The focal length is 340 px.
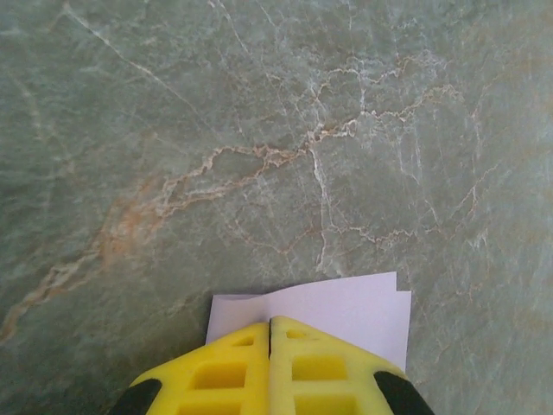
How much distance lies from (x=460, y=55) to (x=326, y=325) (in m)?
0.17

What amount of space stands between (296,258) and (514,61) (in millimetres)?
271

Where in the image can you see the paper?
(346,310)

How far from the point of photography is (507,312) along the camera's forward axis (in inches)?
9.43

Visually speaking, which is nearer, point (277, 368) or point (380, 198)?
point (277, 368)

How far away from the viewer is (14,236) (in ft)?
0.20

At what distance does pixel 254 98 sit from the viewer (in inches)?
3.76

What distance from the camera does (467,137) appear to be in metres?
0.20

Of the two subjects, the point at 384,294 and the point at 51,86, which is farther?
the point at 384,294

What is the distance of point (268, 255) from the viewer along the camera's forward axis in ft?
0.32

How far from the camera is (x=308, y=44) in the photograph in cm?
11.0

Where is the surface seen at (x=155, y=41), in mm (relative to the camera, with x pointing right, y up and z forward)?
(-27, 38, 77)

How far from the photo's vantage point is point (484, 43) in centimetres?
21.8

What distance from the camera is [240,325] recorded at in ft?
0.30

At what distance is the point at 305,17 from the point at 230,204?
67 mm

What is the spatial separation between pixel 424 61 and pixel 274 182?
0.12 metres

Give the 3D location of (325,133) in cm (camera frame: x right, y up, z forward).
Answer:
(1.8, 2.5, 11.5)

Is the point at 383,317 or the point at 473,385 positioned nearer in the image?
the point at 383,317
